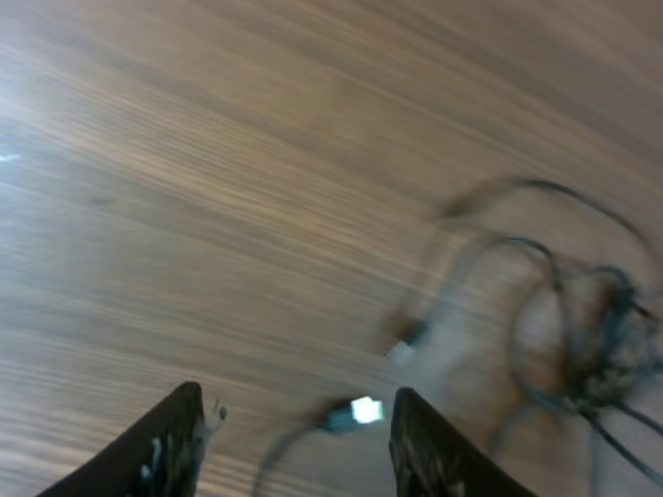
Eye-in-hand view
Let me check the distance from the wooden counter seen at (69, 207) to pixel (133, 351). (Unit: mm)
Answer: The distance is about 78 millimetres.
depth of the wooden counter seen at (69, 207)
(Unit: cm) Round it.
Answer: It's 21 centimetres away.
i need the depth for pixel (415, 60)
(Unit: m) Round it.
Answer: Roughly 0.28 metres.
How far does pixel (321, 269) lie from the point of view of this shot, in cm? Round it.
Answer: Roughly 25 centimetres.
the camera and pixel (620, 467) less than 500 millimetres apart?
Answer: Yes
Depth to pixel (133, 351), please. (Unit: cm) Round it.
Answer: Its depth is about 22 centimetres.
